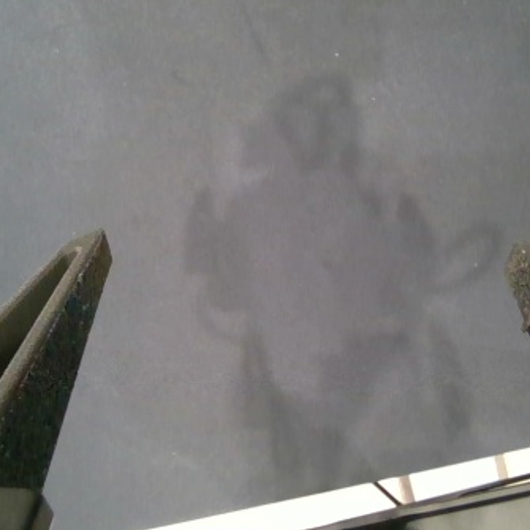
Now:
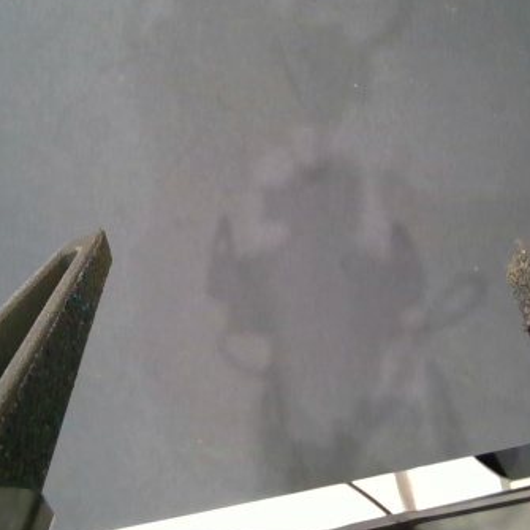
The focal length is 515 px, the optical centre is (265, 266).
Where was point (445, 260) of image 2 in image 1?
[441, 256]
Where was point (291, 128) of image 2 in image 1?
[262, 108]
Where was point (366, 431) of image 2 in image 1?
[353, 439]
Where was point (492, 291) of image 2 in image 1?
[493, 289]
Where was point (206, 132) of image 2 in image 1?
[161, 113]
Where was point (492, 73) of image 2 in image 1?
[499, 37]
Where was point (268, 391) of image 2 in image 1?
[245, 400]
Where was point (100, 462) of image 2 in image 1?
[67, 476]
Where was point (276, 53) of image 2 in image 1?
[240, 15]
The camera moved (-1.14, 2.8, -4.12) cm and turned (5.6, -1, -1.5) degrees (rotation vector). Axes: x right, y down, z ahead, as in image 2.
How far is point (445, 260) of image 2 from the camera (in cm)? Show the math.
Match in image 1: (441, 256)
Lens distortion: small
Corrected for the turn = (441, 256) rotated by (-5.6, 1, 1.5) degrees = (451, 311)
Disparity in y = 311 - 260 = 51 px
Pixels from centre = 311 - 266 = 45 px
Depth = (focal length * move down - pixels from centre * move ahead) / disparity = (515 * 2.8 - 45 * (-4.12)) / 51 = (1442 - (-185.4)) / 51 = 1627.4 / 51 = 31.9 cm
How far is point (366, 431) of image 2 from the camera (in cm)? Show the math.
Match in image 1: (353, 439)
Lens distortion: small
Corrected for the turn = (353, 439) rotated by (-5.6, 1, 1.5) degrees = (361, 500)
Disparity in y = 500 - 431 = 69 px
Pixels from centre = 500 - 266 = 234 px
Depth = (focal length * move down - pixels from centre * move ahead) / disparity = (515 * 2.8 - 234 * (-4.12)) / 69 = (1442 - (-964.08)) / 69 = 2406.08 / 69 = 34.9 cm
